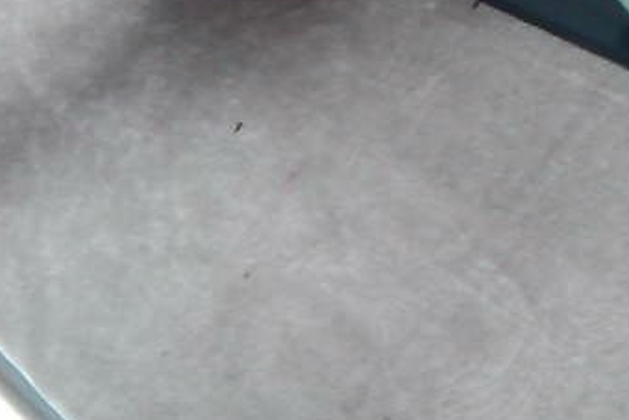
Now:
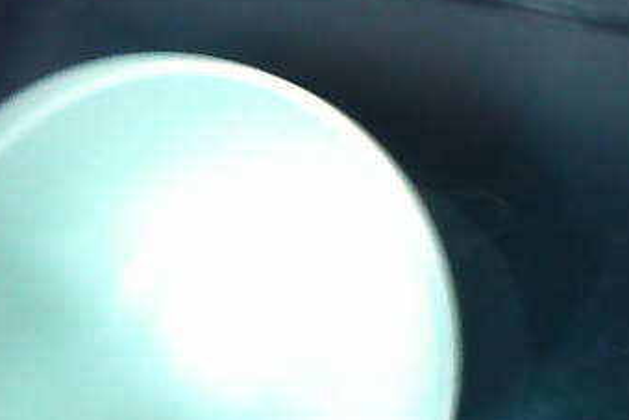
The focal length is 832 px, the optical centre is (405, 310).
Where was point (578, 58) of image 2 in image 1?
out of view
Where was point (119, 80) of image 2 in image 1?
out of view
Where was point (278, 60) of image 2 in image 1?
out of view
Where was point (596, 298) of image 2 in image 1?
out of view
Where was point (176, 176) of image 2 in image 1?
out of view
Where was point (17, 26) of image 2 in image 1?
out of view
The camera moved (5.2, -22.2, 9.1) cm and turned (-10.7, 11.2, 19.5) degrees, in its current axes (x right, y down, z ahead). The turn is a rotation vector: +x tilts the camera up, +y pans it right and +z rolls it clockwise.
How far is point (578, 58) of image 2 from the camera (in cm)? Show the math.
In image 1: out of view, so can't triangulate
Depth by eye ~ 20.0 cm
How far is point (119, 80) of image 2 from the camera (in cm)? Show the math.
In image 1: out of view, so can't triangulate
Depth by eye ~ 17.0 cm
